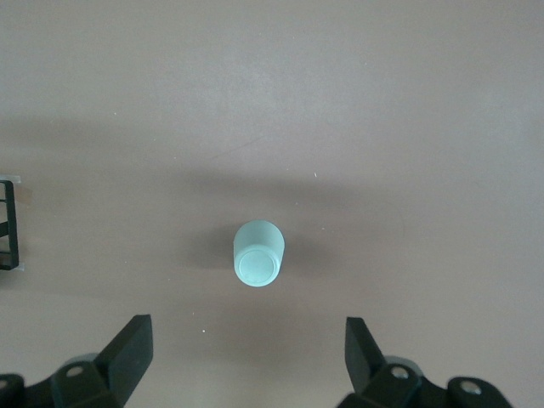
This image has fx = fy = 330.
what's the real distance pixel (365, 337) to pixel (217, 135)
Give it in centimeters. Tell me briefly.
Close to 37.4 cm.

Based on this photo, what's the distance between the pale mint-green cup seen at (258, 253) and pixel (504, 235), in centimeters? Tell me briefly.
About 37.5 cm apart.

depth from camera for the pale mint-green cup seen at (258, 253)
Give it in centimeters. Tell me briefly.
Estimated at 40.0 cm.

Say the depth of pixel (217, 135). Give it in centimeters. Tell me briefly.
Somewhere near 45.2 cm.

Report the point-to-point distance between pixel (16, 317) and pixel (49, 176). Give it in centimeters. Tell me briefly.
Around 23.5 cm, point to point.

What distance separates pixel (365, 337) from the camera, in centimeters? Tell me briefly.
I'd estimate 12.7 cm.

